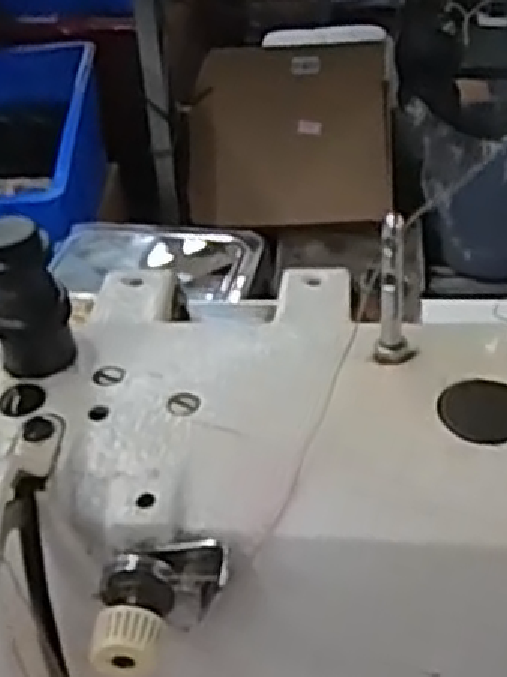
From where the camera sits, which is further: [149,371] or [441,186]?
[441,186]

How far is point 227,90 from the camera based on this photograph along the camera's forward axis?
5.790 ft

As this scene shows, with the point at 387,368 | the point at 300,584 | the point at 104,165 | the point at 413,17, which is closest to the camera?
the point at 300,584

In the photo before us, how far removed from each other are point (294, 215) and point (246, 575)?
1.533m

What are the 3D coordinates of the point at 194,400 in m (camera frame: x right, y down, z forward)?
(-0.014, 0.015, 0.245)

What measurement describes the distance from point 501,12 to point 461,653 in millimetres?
2542

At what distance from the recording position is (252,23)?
8.555ft

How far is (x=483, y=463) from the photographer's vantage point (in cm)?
22.4

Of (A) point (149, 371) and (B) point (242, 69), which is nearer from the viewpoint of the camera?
(A) point (149, 371)

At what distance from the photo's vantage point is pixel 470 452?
22.6 cm

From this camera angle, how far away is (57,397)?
249mm

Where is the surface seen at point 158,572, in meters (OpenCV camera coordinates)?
(-0.020, 0.050, 0.220)

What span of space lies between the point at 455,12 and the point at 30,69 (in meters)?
0.660

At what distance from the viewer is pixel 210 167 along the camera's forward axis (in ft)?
5.861

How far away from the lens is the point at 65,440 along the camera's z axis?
9.29 inches

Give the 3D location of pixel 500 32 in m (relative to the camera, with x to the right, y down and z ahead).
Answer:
(0.629, -0.780, 2.527)

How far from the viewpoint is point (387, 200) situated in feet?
5.389

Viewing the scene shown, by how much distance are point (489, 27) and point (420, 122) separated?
1255 millimetres

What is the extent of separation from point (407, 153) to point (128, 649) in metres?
1.527

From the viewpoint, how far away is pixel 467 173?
5.097 ft

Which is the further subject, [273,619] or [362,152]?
[362,152]

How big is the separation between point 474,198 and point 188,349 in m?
1.374

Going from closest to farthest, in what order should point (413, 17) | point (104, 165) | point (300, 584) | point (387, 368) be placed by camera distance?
point (300, 584), point (387, 368), point (413, 17), point (104, 165)
